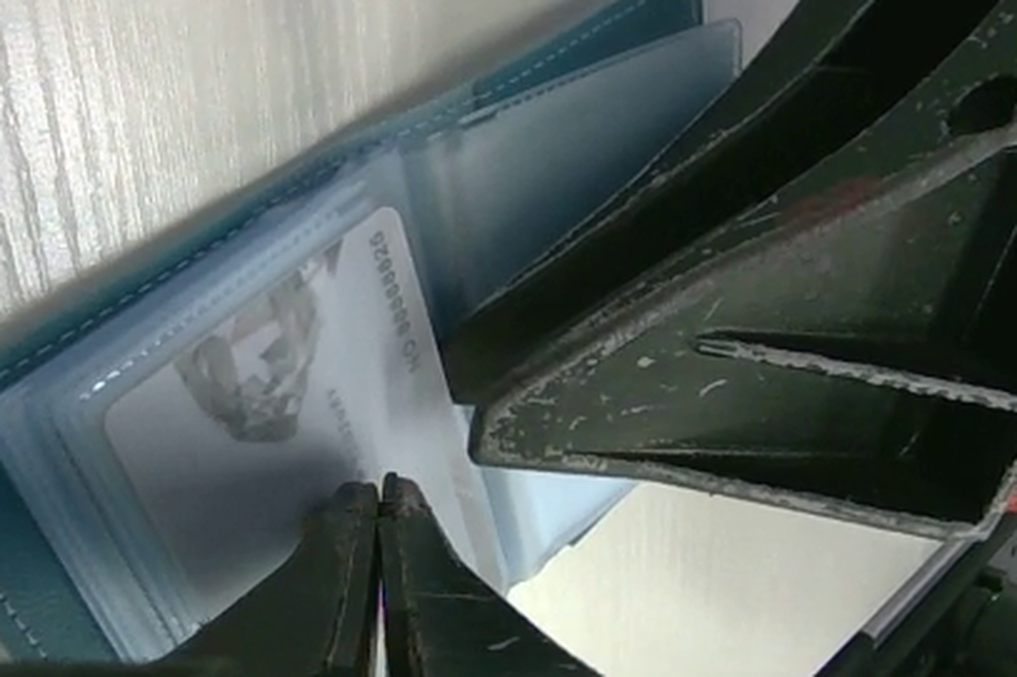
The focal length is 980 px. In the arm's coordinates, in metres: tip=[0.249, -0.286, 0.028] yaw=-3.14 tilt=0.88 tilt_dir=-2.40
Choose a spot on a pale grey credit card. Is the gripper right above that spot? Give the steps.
Pale grey credit card: pixel (258, 403)
Going straight down, the gripper lands at: (308, 470)
Gap right in the picture ≈ -0.017 m
Gap up in the picture ≈ 0.020 m
Picture right, in the arm's axes = (cos(yaw), sin(yaw)) = (cos(-3.14), sin(-3.14)) = (-1.000, -0.002)
Picture up, in the arm's axes = (-sin(yaw), cos(yaw)) = (0.002, -1.000)
Move = gap right × picture right + gap up × picture up = -0.017 × (-1.000, -0.002) + 0.020 × (0.002, -1.000) = (0.017, -0.020) m
Goal = tip + move = (0.249, -0.286) + (0.017, -0.020) = (0.266, -0.306) m
Length of the move = √(0.017² + (-0.020)²) = 0.026 m
Lined up (within 0.02 m)? 0.026 ≥ 0.02, so no
